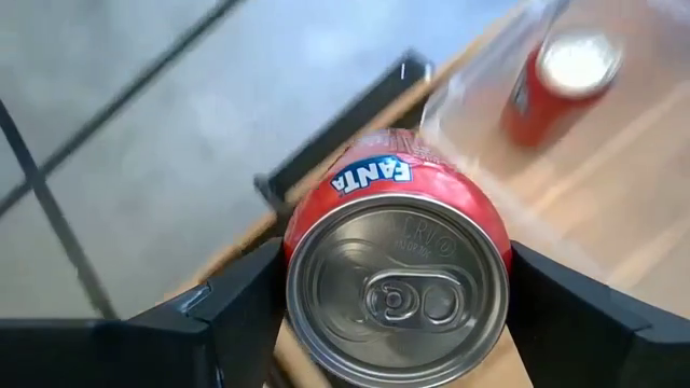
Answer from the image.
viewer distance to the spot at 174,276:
1.32 m
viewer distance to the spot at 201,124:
1.43 m
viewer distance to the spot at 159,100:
1.50 m
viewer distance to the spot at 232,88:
1.43 m
